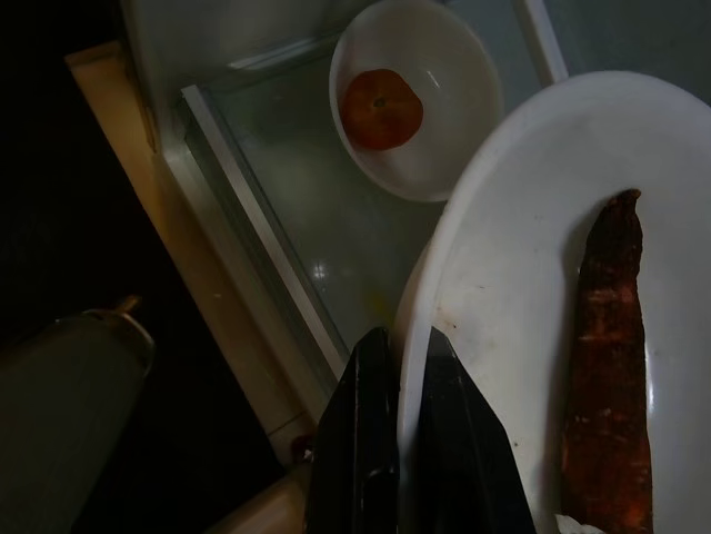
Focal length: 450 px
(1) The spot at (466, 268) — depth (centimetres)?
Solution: approximately 11.8 centimetres
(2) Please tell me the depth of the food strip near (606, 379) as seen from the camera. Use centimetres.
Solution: approximately 13.0 centimetres
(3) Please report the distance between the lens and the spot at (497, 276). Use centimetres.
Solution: approximately 12.5 centimetres
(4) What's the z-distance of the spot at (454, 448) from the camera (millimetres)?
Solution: approximately 69 millimetres
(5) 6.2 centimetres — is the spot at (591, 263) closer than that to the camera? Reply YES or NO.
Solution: NO
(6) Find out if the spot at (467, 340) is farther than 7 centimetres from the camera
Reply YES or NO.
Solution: YES
